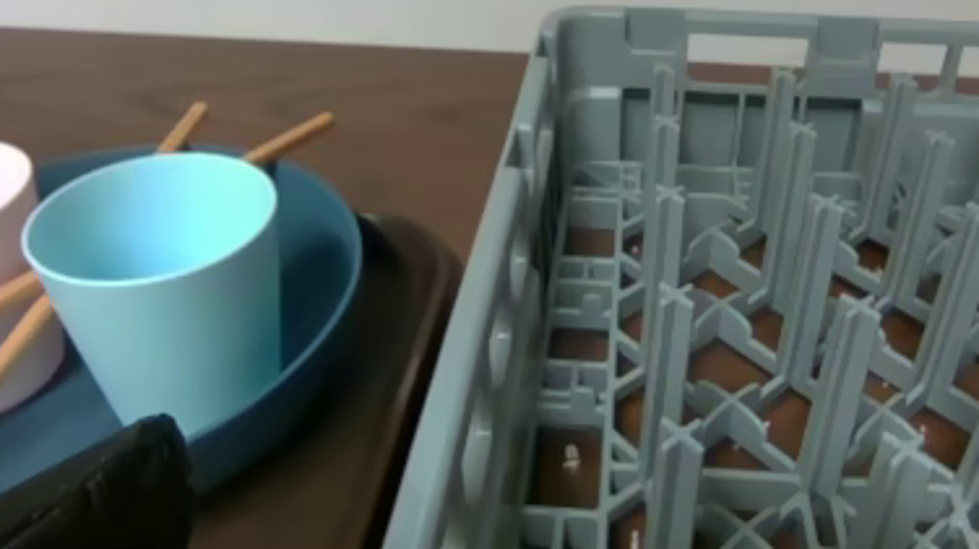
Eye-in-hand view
### Robot, how far forward along the gripper's pointing direction is the brown tray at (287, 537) from your fingertips? Round it. Use a full sentence.
In the pointing direction, the distance still to close between the jaws and the brown tray is 13 centimeters.

### Should the end effector go left or right so it's aligned with the brown tray? Use a full sentence.
With the gripper as reference, the brown tray sits to the left.

